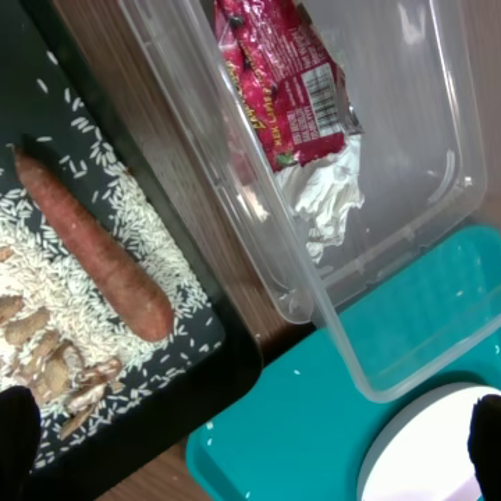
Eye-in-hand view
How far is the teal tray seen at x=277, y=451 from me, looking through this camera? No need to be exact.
37 centimeters
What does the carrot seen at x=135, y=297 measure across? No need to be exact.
2 centimeters
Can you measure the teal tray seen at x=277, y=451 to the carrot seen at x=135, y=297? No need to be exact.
20 centimeters
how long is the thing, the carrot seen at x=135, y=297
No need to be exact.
12 centimeters
